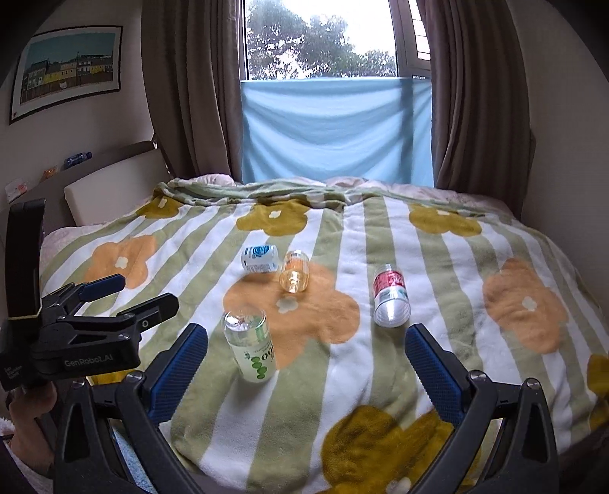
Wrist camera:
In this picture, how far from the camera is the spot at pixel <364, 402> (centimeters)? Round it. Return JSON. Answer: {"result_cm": 26}
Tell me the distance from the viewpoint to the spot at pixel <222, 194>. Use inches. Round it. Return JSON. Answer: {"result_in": 35}
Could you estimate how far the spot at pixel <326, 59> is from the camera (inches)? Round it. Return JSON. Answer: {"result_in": 35}
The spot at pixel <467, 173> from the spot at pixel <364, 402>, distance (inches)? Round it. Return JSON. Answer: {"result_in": 48}
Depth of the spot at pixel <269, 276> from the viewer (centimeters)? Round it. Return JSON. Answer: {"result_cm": 52}
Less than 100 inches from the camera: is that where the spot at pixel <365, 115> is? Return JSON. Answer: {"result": true}
